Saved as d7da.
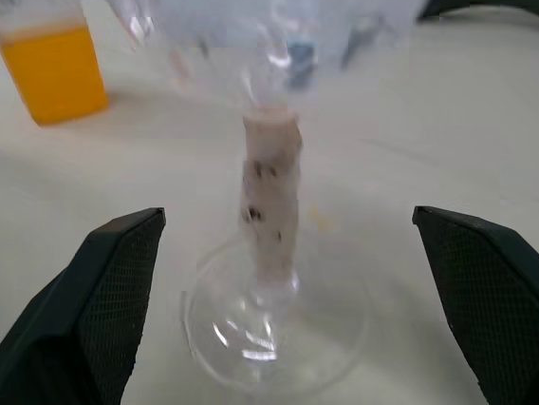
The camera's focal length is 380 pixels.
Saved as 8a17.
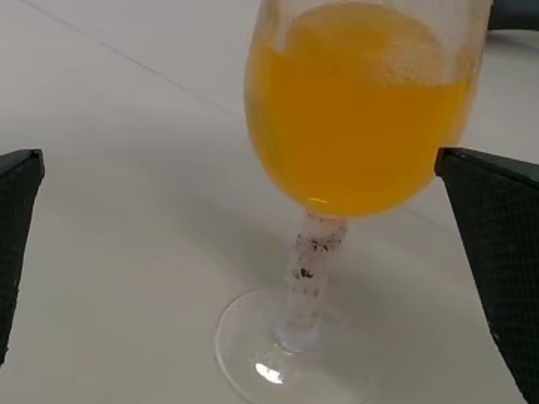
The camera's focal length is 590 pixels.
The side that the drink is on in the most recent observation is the right.
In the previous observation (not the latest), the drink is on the left.
